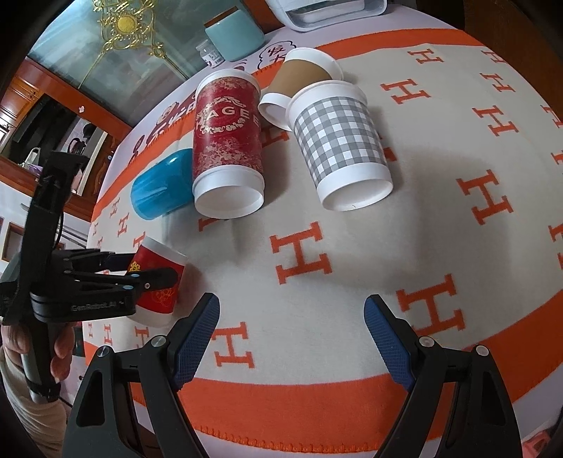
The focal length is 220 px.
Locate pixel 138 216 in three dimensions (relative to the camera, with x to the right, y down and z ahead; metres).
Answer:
(-0.280, -0.047, 0.322)

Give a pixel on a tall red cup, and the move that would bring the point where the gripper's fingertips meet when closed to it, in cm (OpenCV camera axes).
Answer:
(227, 140), offset (-5.6, -12.3, 3.6)

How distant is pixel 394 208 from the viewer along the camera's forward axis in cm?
15.8

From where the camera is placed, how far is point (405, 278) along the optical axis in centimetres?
14.2

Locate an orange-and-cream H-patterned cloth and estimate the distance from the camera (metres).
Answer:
(352, 246), 0.164 metres

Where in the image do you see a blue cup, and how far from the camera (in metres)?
[162,183], 0.213 metres

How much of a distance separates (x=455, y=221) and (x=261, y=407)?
230 mm

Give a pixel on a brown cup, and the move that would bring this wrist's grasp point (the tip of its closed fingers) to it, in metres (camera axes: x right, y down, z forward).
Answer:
(299, 77), offset (0.007, -0.199, 0.039)

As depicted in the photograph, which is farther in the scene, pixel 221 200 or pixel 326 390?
pixel 221 200

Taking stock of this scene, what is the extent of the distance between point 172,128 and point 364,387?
20.69 inches

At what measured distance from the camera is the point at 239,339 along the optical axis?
18.1 centimetres

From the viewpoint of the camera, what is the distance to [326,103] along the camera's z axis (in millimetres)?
128

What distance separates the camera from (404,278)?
0.142 meters

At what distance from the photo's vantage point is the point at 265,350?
16.9 centimetres

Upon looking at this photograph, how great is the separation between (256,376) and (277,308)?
0.068 meters

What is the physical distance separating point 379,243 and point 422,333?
0.077 metres

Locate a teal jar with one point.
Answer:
(233,33)

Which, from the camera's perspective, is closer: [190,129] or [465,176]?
[465,176]

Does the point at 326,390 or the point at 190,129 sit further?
the point at 190,129

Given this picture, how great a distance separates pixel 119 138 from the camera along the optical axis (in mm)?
601

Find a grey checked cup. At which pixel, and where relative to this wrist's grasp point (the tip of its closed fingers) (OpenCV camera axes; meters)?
[339,140], offset (0.030, -0.101, -0.005)

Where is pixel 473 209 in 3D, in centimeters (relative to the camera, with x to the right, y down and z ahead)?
(14.9, -2.7, 12.8)

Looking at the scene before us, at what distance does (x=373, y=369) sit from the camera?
0.132 metres
